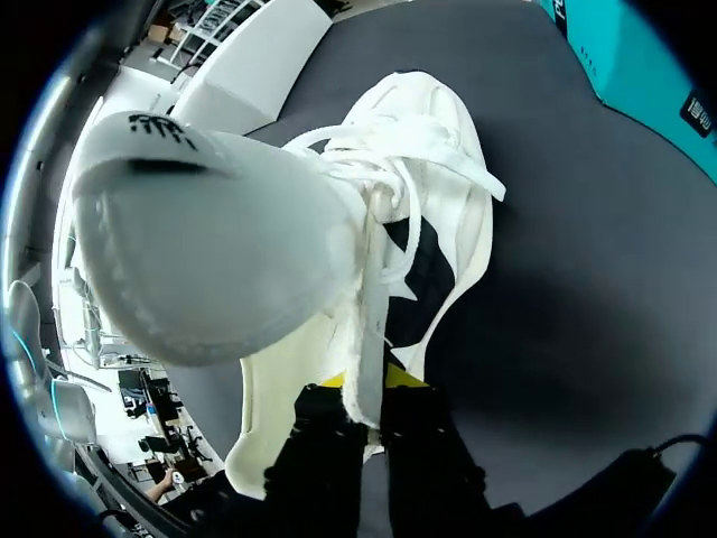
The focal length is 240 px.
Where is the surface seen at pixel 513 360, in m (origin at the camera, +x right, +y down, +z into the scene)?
(0.096, 0.058, 0.135)

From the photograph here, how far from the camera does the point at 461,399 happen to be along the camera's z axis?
14.9cm

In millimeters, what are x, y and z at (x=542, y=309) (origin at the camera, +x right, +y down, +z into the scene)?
(113, 23, 129)

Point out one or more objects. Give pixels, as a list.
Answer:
- white shoe (427, 223)

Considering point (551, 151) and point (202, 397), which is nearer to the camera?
point (551, 151)

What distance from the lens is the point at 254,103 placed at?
0.226 metres

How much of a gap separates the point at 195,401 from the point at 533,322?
0.644 metres

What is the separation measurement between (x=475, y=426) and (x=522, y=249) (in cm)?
13.5

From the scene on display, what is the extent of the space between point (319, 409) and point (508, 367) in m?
0.132

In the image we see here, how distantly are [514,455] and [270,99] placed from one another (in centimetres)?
49.4

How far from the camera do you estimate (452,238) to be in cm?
12.6

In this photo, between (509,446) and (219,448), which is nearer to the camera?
(509,446)

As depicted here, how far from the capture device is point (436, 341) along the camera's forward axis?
0.161 meters

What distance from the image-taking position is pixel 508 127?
5.57 inches

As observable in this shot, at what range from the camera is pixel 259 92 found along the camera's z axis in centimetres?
22.3

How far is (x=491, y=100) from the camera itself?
0.481 ft

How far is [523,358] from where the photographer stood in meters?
0.132

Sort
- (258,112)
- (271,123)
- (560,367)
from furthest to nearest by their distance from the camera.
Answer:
(271,123) → (258,112) → (560,367)
